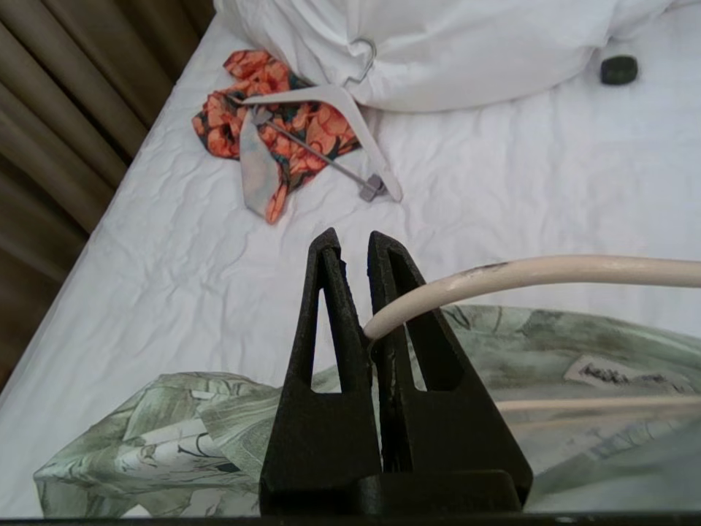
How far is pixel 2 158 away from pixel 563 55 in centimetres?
166.6

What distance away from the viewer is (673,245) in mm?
674

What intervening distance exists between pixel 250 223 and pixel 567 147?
56.9cm

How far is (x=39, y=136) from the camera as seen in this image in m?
1.432

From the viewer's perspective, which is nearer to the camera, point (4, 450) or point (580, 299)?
point (580, 299)

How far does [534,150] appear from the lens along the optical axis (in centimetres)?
81.0

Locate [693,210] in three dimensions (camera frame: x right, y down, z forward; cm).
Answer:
(48.9, -7.6, 69.5)

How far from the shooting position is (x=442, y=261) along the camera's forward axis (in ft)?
2.461

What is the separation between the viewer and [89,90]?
1.520 meters

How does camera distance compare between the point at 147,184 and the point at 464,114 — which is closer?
the point at 464,114

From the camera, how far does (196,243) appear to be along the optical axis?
0.899 m

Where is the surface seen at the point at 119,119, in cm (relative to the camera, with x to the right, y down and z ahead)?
(-82.4, -51.1, 162.2)

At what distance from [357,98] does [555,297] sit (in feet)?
1.643

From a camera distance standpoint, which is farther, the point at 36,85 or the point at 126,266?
the point at 36,85

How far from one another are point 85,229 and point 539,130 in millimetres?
1543

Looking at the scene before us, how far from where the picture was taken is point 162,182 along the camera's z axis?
3.324 feet

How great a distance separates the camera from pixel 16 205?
1547mm
